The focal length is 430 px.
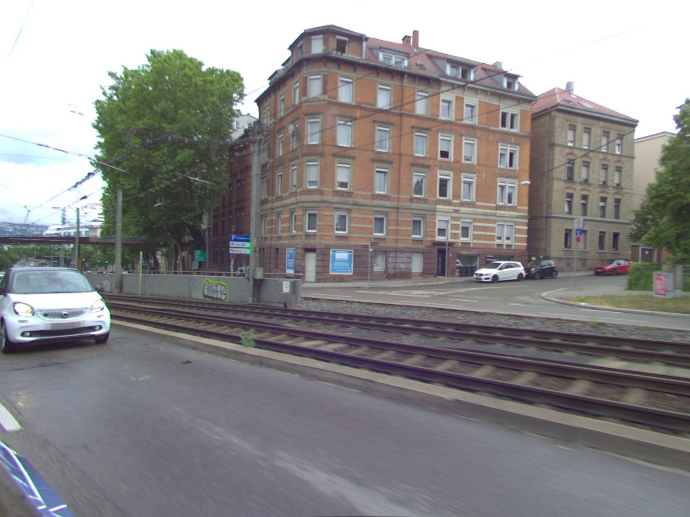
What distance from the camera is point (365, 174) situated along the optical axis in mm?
34218

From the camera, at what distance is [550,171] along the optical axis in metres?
40.8

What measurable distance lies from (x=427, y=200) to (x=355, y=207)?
6.41 m

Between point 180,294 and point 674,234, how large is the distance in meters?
28.3

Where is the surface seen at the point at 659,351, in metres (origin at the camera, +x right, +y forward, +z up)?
(5.95, 7.87, -1.71)

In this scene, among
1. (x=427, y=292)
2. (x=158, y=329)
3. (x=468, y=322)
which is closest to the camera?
(x=158, y=329)

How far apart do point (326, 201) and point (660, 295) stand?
22029 millimetres

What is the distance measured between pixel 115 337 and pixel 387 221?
88.6 feet

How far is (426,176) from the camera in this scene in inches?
1416

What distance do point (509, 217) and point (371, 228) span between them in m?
13.8

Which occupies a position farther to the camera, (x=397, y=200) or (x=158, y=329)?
(x=397, y=200)

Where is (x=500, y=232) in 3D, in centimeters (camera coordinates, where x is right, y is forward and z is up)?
(1438, 3895, 236)

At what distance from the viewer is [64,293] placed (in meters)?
9.65

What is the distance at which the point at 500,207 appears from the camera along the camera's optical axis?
38.4 metres

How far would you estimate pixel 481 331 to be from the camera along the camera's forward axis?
1037cm

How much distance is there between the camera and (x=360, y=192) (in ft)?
112

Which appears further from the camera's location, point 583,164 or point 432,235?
point 583,164

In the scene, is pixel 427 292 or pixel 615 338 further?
pixel 427 292

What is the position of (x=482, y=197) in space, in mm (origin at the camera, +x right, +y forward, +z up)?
(12313, 37779, 5253)

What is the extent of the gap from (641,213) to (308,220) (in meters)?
33.1

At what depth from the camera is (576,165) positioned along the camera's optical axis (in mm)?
41398

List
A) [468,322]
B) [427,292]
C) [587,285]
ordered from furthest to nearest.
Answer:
[587,285], [427,292], [468,322]

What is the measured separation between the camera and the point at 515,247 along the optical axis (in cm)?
3931
